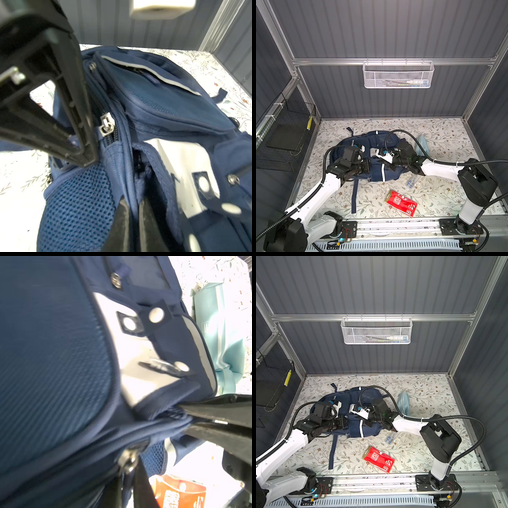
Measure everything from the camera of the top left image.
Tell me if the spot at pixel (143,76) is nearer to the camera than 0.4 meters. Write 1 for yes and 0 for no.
1
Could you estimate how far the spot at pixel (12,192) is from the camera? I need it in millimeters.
211 millimeters.
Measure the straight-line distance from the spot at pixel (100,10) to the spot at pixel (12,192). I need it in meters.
0.484 meters.
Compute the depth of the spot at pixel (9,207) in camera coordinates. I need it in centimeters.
20.2 centimeters.
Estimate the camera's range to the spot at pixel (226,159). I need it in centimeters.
17.9 centimeters.
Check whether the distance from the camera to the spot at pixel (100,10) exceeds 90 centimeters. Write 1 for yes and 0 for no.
0
